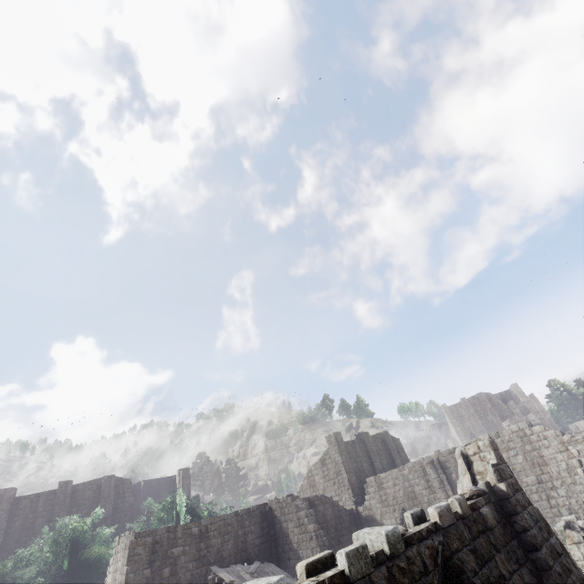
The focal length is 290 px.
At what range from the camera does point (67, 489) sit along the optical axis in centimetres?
3309

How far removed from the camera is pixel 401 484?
2512 cm

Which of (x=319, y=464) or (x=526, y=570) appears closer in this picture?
(x=526, y=570)

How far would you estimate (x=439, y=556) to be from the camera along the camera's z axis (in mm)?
5512

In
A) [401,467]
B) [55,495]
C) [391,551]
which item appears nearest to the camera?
[391,551]

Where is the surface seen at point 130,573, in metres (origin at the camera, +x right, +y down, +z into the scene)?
(-9.08, 15.79, 16.38)

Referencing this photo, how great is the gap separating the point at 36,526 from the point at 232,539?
2575 cm

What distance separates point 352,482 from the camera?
2953cm

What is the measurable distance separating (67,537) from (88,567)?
3189 mm

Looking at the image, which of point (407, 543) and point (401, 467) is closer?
point (407, 543)

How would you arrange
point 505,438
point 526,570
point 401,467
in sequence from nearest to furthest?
point 526,570, point 505,438, point 401,467

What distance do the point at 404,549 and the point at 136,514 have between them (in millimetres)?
42543

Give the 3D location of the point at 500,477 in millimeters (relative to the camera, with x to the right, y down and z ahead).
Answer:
(5880, 5237, 8234)

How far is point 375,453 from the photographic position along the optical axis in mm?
34125

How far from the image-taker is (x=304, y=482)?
3369cm

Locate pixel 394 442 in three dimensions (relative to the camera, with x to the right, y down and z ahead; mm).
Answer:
(13458, 19679, 38281)

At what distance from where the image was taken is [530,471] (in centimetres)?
1903

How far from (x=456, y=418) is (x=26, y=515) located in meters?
83.0

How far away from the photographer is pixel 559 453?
59.8 ft

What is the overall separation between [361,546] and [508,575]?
15.5ft

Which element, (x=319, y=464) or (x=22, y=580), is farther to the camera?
(x=319, y=464)

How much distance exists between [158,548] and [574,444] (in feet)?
85.5

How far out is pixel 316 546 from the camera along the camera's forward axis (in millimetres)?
19047
